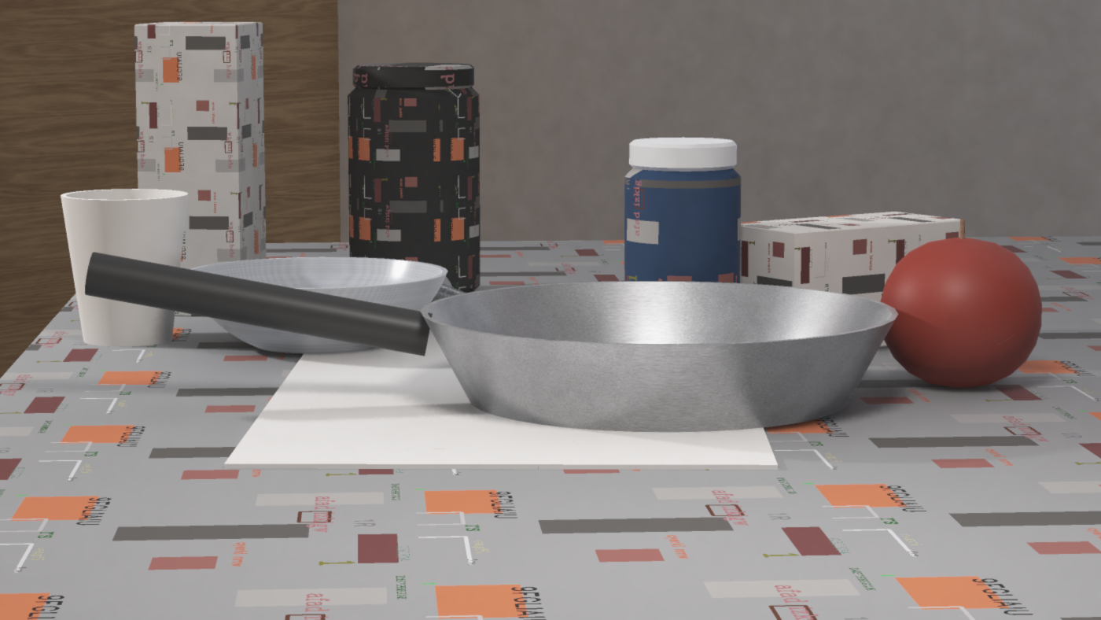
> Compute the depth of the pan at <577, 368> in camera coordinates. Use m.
1.18 m
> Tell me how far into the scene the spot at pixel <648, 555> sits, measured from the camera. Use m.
0.95 m
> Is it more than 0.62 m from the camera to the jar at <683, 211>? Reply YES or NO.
YES
